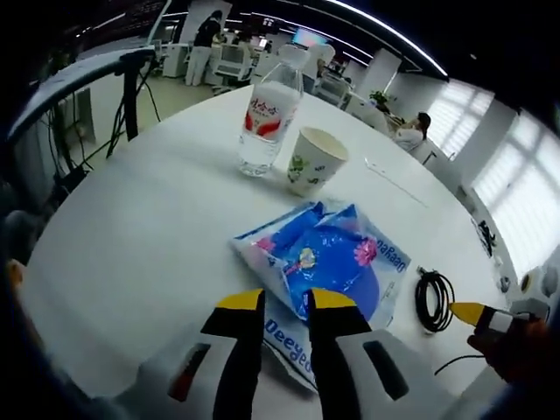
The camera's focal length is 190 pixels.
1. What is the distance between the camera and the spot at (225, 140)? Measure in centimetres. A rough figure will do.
29
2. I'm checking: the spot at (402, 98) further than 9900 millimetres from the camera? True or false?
false
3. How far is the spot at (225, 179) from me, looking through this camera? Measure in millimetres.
232
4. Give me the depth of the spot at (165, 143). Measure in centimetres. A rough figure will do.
24
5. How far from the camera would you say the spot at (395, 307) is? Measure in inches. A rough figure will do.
8
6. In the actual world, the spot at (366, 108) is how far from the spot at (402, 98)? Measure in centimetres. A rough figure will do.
319
